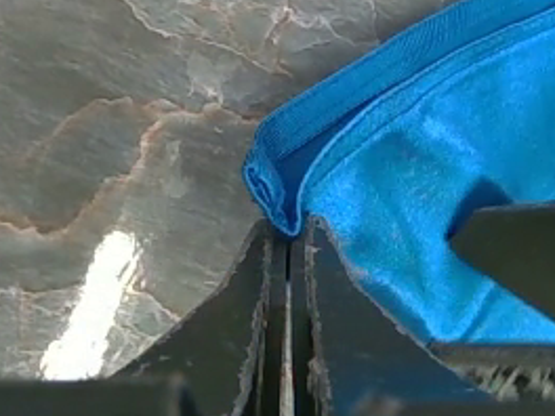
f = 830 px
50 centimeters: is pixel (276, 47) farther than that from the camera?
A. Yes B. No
B

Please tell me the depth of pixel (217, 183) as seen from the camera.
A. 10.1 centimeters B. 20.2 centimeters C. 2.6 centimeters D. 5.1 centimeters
B

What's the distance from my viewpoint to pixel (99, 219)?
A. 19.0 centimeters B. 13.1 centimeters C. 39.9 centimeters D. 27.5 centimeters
A

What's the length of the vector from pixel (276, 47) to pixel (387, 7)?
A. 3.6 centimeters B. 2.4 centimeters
A

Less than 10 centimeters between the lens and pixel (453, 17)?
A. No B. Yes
A

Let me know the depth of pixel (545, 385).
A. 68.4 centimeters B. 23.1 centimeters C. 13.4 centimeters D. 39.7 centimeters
C

